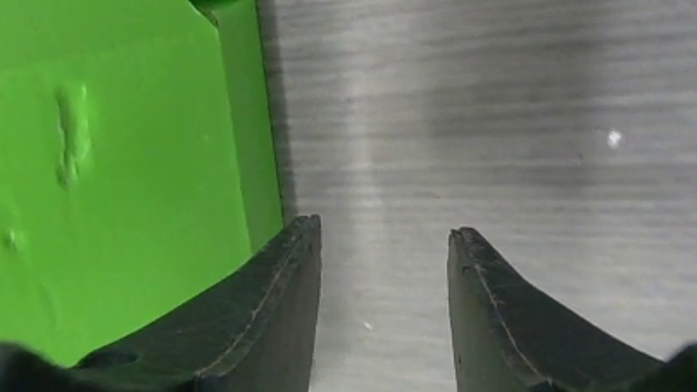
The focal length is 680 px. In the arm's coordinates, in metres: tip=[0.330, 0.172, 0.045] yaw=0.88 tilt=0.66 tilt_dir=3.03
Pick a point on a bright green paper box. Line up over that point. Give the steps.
Bright green paper box: pixel (59, 168)
Spot straight below the gripper: (430, 190)
Offset right in the image ≈ -0.054 m
Offset up in the image ≈ 0.020 m
Image right, in the arm's axes = (cos(yaw), sin(yaw)) = (cos(0.88), sin(0.88)) = (0.637, 0.771)
Image up, in the arm's axes = (-sin(yaw), cos(yaw)) = (-0.771, 0.637)
Move = offset right × image right + offset up × image up = -0.054 × (0.637, 0.771) + 0.020 × (-0.771, 0.637) = (-0.050, -0.029) m
Goal = tip + move = (0.330, 0.172) + (-0.050, -0.029) = (0.280, 0.143) m
Distance to move = √((-0.050)² + (-0.029)²) = 0.058 m
Already lined up (within 0.02 m)? 0.058 ≥ 0.02, so no
